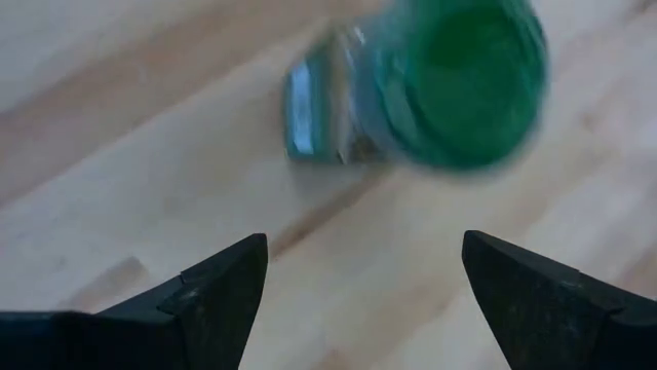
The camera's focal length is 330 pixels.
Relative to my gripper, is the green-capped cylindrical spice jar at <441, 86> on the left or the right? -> right
